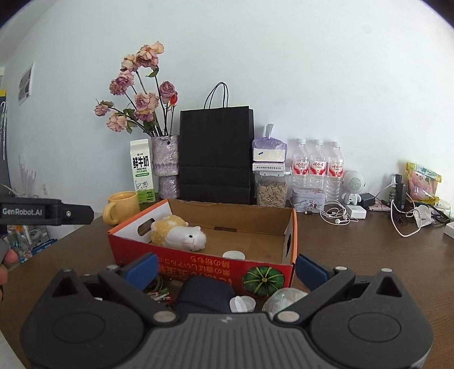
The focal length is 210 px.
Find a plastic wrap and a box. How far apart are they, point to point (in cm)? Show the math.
Plastic wrap: at (267, 149), depth ≈ 61.1 cm
Box: at (264, 233), depth ≈ 50.0 cm
Offset in the image plane ≈ 23.8 cm
Depth offset = 61.1 − 50.0 = 11.1 cm
Straight-line distance = √(offset in the image plane² + depth offset²) = √(23.8² + 11.1²) = 26.3 cm
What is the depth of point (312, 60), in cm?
58.8
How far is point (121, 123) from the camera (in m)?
0.631
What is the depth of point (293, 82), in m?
0.636
